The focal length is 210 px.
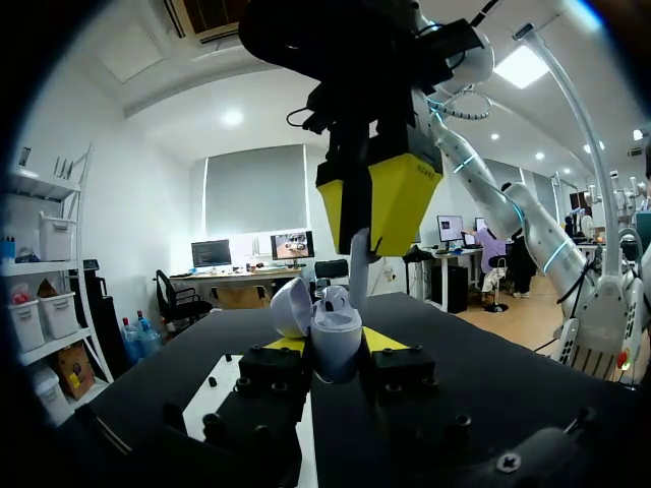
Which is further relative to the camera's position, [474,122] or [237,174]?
[237,174]

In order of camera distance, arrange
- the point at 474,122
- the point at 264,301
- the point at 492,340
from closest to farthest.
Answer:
the point at 492,340 < the point at 264,301 < the point at 474,122

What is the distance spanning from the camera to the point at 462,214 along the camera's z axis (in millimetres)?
2962

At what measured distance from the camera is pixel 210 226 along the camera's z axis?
2.69m

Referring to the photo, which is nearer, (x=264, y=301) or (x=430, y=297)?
(x=264, y=301)

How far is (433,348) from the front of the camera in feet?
1.00

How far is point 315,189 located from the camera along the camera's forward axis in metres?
2.87

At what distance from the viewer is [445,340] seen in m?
0.33

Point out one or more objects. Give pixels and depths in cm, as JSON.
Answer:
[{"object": "case", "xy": [334, 336], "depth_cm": 9.1}, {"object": "pale earbud", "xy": [358, 273], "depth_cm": 8.7}]

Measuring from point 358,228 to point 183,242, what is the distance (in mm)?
3206

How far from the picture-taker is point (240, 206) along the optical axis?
2.75m

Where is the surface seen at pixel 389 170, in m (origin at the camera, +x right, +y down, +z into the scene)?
(0.019, -0.028, 0.071)

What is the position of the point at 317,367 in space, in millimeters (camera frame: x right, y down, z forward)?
(-9, 60, 96)

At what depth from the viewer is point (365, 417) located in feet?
0.58

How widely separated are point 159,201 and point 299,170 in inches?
77.73

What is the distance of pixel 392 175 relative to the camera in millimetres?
70

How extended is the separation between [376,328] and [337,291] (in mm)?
370

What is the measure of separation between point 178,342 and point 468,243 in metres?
3.00
